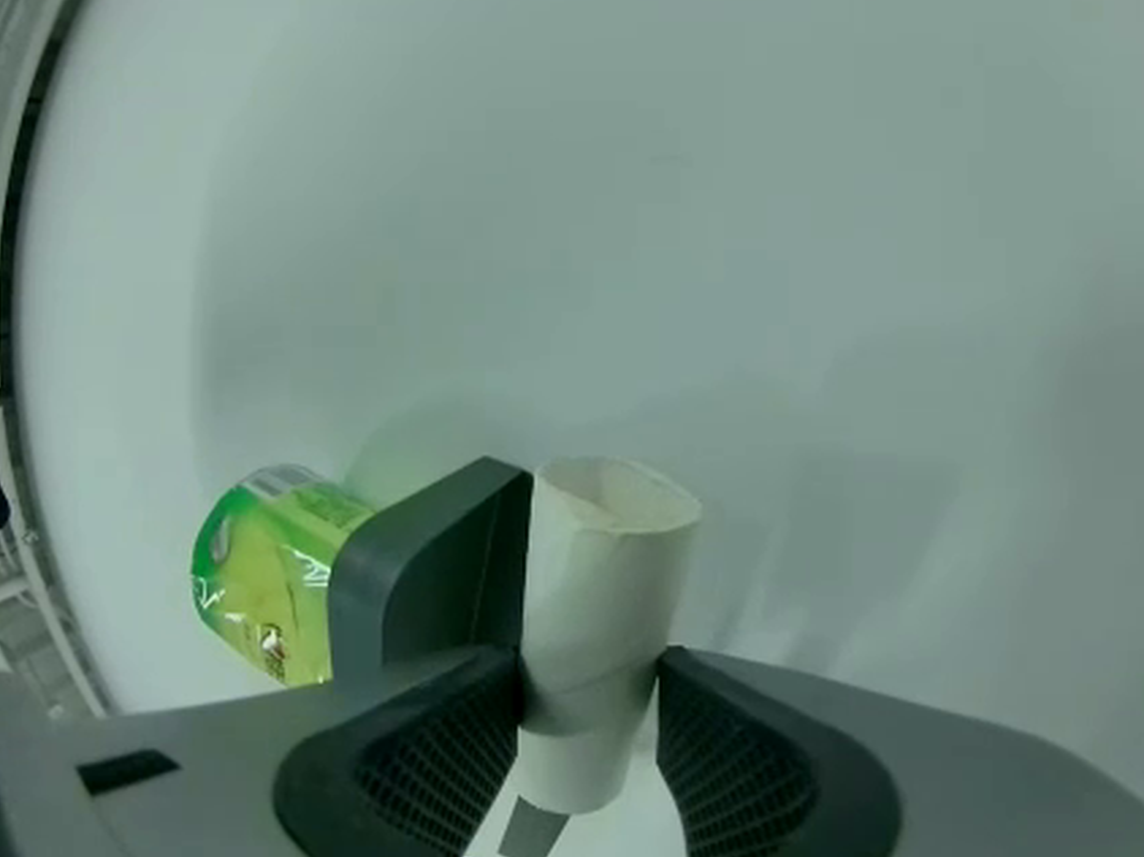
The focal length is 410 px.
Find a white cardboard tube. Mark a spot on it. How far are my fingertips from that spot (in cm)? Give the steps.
Where the fingertips would meet: at (564, 635), depth: about 10.7 cm
White cardboard tube: at (608, 535), depth: about 8.3 cm
Forward = object depth - fingertip depth = 8.3 - 10.7 = -2.4 cm
Right of the fingertips: about 1.1 cm
Down from the fingertips: about -3.4 cm
Straight-line distance = sqrt(forward^2 + right^2 + down^2) = sqrt((-2.4)^2 + 1.1^2 + (-3.4)^2) = 4.3 cm
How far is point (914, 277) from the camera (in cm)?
12.1
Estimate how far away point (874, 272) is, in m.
0.124
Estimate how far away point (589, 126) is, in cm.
13.2
